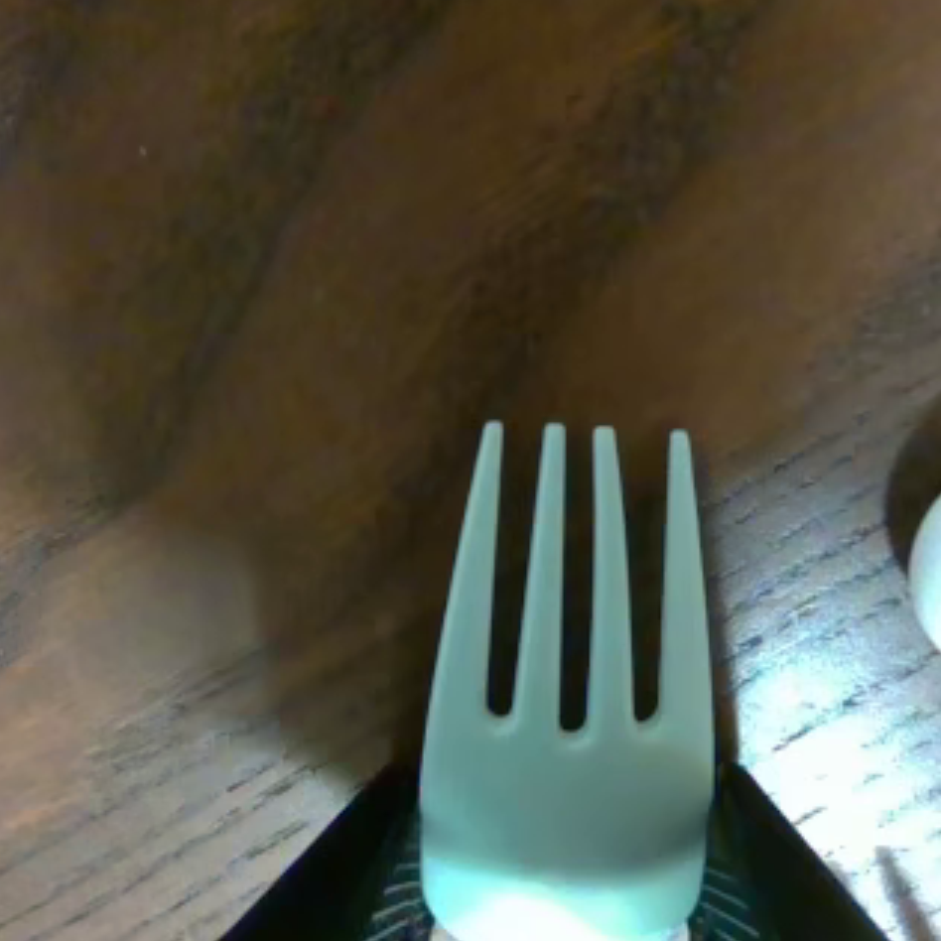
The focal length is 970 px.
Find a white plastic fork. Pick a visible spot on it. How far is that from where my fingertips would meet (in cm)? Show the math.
Where the fingertips would meet: at (554, 839), depth ≈ 9.5 cm
White plastic fork: at (561, 811), depth ≈ 8.4 cm
Forward = object depth - fingertip depth = 8.4 - 9.5 = -1.1 cm
Right of the fingertips ≈ 0.1 cm
Down from the fingertips ≈ -0.7 cm
Total distance = √(forward² + right² + down²) = √((-1.1)² + 0.1² + (-0.7)²) = 1.3 cm
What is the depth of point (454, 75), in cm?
7.0
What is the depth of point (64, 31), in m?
0.069
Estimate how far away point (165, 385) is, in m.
0.080
